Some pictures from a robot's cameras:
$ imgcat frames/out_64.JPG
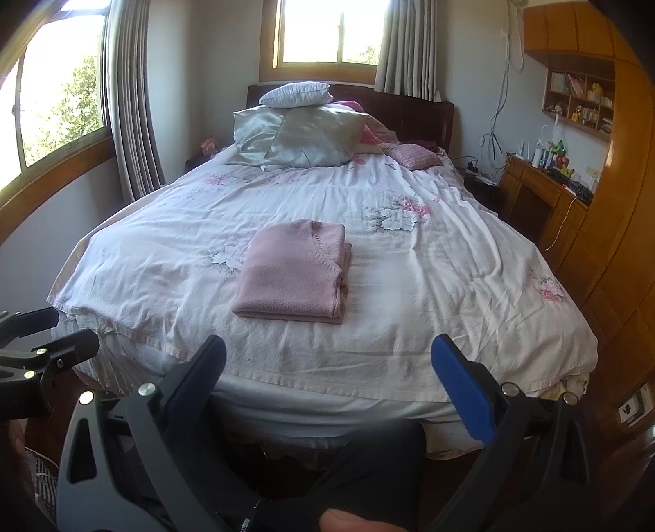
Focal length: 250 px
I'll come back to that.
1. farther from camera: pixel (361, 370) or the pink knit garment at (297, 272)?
Comparing the pink knit garment at (297, 272) and pixel (361, 370), the more distant object is the pink knit garment at (297, 272).
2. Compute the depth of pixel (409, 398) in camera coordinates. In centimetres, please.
The z-distance from the camera to pixel (409, 398) is 40.2 cm.
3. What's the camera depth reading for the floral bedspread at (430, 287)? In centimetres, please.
The estimated depth of the floral bedspread at (430, 287) from the camera is 53.8 cm.
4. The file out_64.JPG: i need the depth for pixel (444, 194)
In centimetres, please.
The photo places pixel (444, 194) at a depth of 102.0 cm.
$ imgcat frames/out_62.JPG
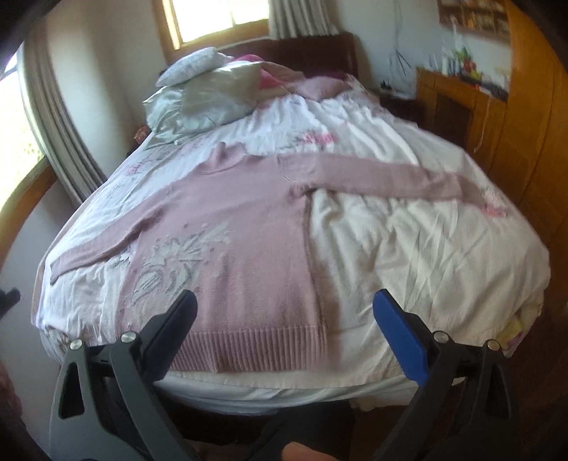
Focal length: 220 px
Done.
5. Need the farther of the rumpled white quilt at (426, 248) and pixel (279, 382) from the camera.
Between the rumpled white quilt at (426, 248) and pixel (279, 382), the greater distance from the camera belongs to the rumpled white quilt at (426, 248).
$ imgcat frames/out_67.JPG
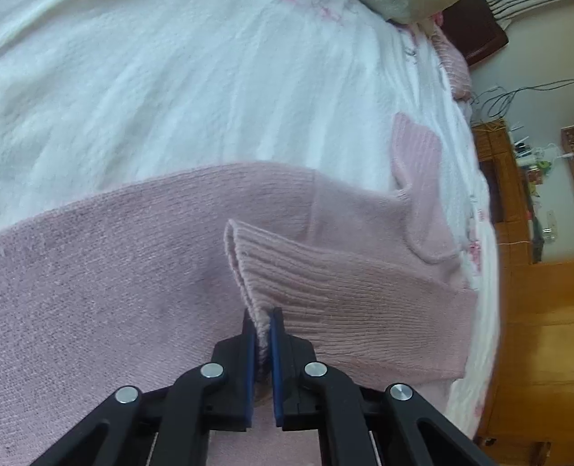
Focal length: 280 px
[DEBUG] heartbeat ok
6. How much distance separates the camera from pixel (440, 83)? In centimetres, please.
The estimated depth of pixel (440, 83) from the camera is 63.1 cm.
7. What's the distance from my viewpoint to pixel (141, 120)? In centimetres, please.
From the lens, pixel (141, 120) is about 12.6 cm away.
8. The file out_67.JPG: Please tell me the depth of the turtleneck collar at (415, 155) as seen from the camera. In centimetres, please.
The range from the camera to the turtleneck collar at (415, 155) is 27.9 cm.
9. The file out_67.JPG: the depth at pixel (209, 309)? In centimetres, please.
Measured from the camera, pixel (209, 309) is 12.6 cm away.
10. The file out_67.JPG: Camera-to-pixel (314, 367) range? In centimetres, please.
Pixel (314, 367) sits 7.7 cm from the camera.
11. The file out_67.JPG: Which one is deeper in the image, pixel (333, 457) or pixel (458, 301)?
Of pixel (458, 301) and pixel (333, 457), the one sitting further away is pixel (458, 301).
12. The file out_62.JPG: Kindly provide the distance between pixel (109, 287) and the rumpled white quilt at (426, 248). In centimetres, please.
The vector from pixel (109, 287) to the rumpled white quilt at (426, 248) has a length of 69.2 cm.
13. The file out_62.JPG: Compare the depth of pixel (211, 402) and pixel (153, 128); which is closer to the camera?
In the comparison between pixel (211, 402) and pixel (153, 128), the closer to the camera is pixel (211, 402).
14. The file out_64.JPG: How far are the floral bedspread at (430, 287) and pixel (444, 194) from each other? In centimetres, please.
The floral bedspread at (430, 287) and pixel (444, 194) sit about 67.9 cm from each other.
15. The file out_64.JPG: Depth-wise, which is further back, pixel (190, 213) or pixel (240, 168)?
In terms of distance to the camera, between pixel (190, 213) and pixel (240, 168) the larger belongs to pixel (240, 168).
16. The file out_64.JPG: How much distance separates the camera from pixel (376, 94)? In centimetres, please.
The estimated depth of pixel (376, 94) from the camera is 170.1 cm.
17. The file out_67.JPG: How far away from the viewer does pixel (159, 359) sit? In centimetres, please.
The camera is separated from pixel (159, 359) by 10.5 cm.
